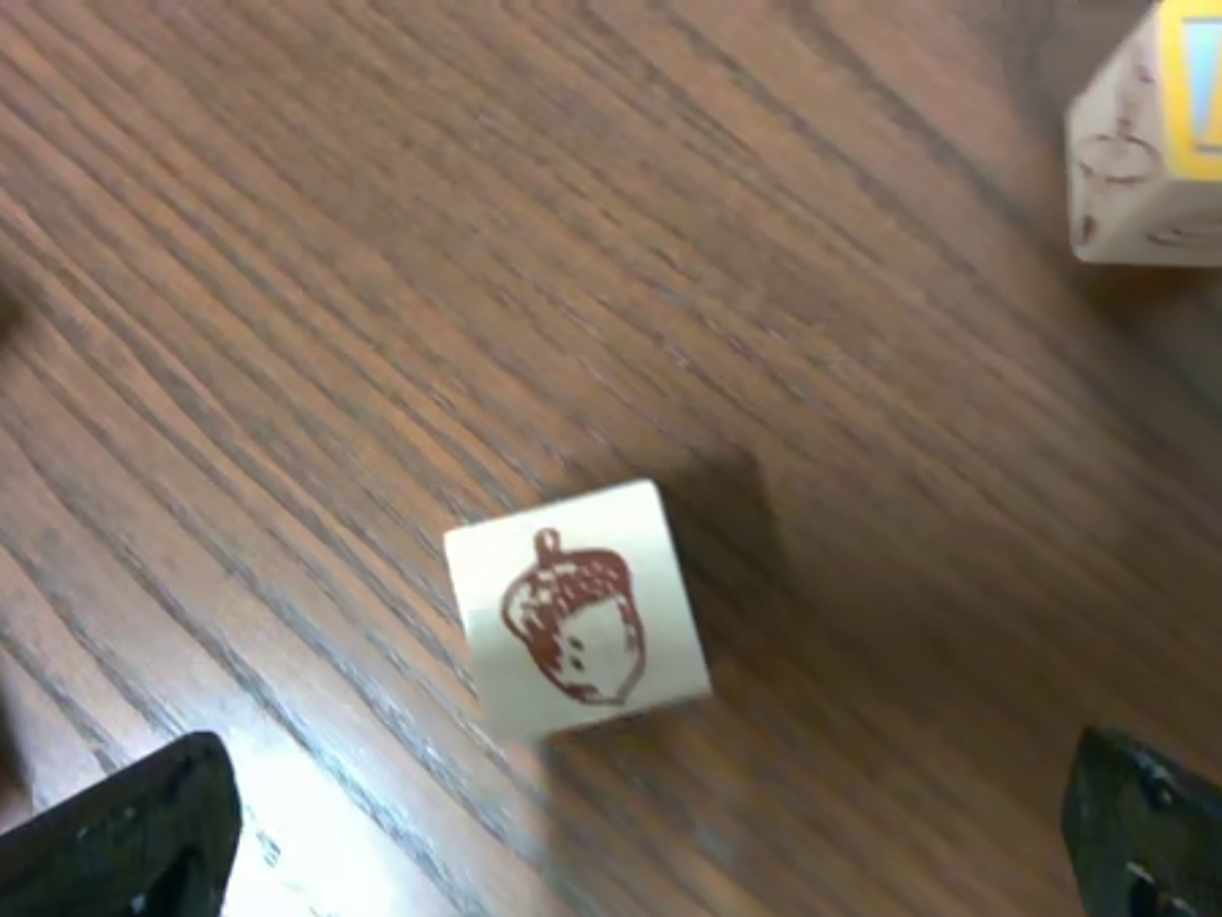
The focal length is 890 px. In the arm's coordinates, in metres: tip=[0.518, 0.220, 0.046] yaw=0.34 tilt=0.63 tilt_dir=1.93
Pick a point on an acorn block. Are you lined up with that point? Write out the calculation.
Acorn block: pixel (583, 610)
Where the gripper would land if it went straight down: (638, 760)
Error right in the picture ≈ -0.007 m
Error up in the picture ≈ 0.023 m
Picture right, in the arm's axes = (cos(yaw), sin(yaw)) = (cos(0.34), sin(0.34)) = (0.943, 0.333)
Picture up, in the arm's axes = (-sin(yaw), cos(yaw)) = (-0.333, 0.943)
Move = error right * picture right + error up * picture up = -0.007 * (0.943, 0.333) + 0.023 * (-0.333, 0.943) = (-0.014, 0.019) m
New position = tip + move = (0.518, 0.220) + (-0.014, 0.019) = (0.504, 0.239) m
Length of the move = sqrt((-0.014)^2 + 0.019^2) = 0.024 m
Lined up (within 0.02 m)? 0.024 >= 0.02, so no
